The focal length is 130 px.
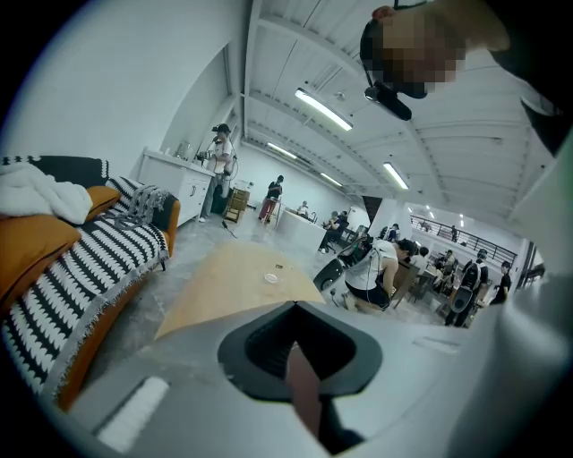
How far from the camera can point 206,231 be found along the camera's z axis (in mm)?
1745

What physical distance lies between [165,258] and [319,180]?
4.855m

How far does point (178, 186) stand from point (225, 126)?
1.331 metres

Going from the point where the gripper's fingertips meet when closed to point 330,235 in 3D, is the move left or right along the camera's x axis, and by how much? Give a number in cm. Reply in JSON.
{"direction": "right", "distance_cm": 111.1}

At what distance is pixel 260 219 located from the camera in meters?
4.253

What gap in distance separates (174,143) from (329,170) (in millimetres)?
4537

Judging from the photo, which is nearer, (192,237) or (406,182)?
(192,237)

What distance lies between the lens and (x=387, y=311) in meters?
1.532

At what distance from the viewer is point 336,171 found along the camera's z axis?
4.630 meters

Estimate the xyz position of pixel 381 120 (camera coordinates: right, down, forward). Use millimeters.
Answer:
(1624, -1980, 1680)

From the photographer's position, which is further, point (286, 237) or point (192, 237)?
point (286, 237)

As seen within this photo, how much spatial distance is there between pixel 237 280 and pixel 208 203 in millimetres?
2001

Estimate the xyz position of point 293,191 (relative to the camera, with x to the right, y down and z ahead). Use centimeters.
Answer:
(16.1, -146.6, 466.3)

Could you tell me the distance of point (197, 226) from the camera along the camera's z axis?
5.729 feet

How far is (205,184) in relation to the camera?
162.9cm

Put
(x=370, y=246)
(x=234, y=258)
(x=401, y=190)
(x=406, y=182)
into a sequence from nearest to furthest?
(x=234, y=258)
(x=370, y=246)
(x=406, y=182)
(x=401, y=190)

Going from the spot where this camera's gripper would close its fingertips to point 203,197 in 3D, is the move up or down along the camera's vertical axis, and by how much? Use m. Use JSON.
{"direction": "up", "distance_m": 0.590}

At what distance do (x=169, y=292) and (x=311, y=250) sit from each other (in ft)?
8.936

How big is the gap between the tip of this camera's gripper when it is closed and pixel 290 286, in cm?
44.4

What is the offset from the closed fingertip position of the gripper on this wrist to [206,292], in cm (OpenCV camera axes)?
(-23.0, 10.5, 20.9)

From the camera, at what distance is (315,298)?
50.6cm

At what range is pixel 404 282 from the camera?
1.373m

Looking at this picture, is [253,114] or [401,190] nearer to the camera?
[253,114]

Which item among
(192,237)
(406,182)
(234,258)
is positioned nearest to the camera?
(234,258)

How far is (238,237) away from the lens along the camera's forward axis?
6.680 ft

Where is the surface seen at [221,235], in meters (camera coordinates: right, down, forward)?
(-0.955, 0.032, 1.828)

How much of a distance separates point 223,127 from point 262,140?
10.567 feet
